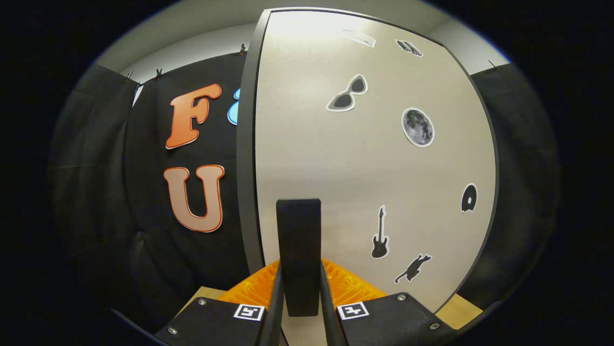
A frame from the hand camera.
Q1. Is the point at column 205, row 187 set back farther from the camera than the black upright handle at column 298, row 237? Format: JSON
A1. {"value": true}

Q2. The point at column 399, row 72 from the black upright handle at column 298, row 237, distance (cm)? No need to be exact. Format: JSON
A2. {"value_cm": 26}

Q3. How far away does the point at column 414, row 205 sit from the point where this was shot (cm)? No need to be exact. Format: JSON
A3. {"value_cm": 17}

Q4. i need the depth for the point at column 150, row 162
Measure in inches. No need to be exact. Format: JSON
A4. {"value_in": 22}

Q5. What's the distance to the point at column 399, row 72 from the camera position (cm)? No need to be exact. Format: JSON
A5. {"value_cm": 17}

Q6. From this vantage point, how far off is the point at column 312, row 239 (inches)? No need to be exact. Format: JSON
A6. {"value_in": 5}

